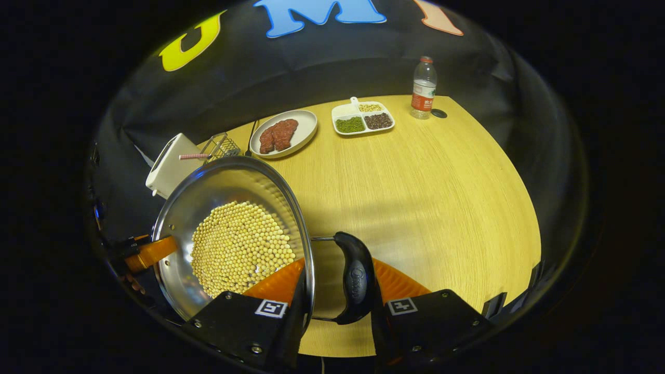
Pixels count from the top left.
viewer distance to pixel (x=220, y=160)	171 mm
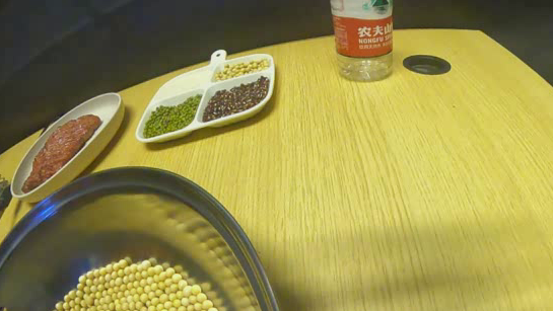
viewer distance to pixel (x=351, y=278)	166 mm
